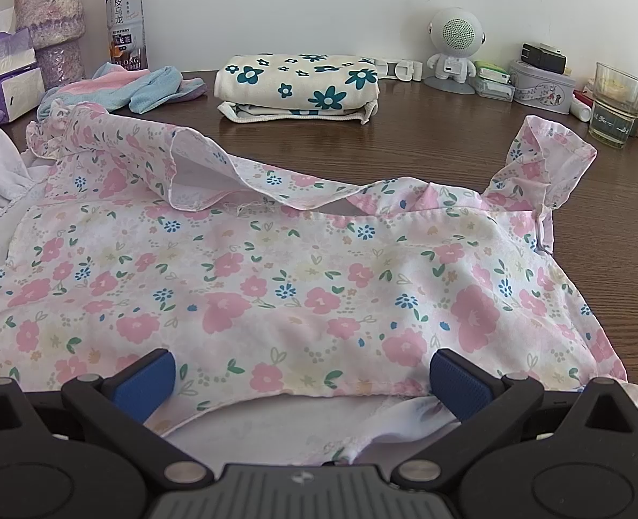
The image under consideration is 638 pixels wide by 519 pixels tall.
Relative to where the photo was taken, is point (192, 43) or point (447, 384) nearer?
point (447, 384)

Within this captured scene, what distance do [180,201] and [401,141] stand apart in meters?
0.216

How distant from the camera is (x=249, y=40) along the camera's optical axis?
585 millimetres

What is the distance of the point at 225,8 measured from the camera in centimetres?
55.1

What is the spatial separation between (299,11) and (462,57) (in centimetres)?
26.5

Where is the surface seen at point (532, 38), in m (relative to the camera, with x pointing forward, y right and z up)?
(0.530, 0.364, 0.370)

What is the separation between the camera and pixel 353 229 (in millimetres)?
227

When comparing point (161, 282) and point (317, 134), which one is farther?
point (317, 134)

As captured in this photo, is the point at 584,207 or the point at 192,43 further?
the point at 192,43

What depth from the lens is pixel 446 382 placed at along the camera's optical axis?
12.5 cm

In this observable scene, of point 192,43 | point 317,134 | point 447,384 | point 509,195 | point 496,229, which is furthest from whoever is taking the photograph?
point 192,43

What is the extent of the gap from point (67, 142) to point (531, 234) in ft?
1.121

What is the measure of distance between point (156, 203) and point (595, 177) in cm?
40.5

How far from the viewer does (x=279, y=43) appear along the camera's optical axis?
586 millimetres

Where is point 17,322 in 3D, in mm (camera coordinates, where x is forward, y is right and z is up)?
(152, -145, -31)

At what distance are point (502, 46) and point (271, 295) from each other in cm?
61.4

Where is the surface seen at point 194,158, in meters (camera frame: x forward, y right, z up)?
(0.211, -0.069, 0.056)

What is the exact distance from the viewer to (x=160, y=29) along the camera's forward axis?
22.43 inches

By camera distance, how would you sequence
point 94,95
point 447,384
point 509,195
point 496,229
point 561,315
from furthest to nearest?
1. point 94,95
2. point 509,195
3. point 496,229
4. point 561,315
5. point 447,384

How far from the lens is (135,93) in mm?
425

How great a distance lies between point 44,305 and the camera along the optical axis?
16.8cm

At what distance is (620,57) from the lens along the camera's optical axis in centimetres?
50.9

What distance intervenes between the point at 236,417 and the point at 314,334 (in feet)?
0.153
